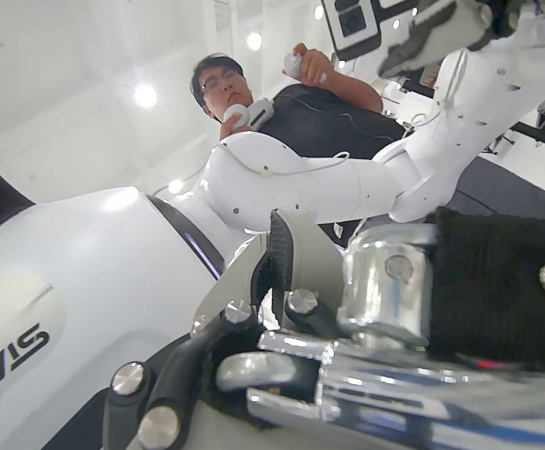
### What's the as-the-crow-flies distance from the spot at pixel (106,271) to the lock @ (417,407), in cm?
18.5 cm.

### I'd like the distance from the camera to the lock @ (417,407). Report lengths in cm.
4.5 cm.

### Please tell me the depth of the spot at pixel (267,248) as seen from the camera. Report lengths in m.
0.101 m.

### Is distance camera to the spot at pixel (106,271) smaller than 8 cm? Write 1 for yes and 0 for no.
0

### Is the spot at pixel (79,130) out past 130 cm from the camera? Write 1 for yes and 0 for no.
1

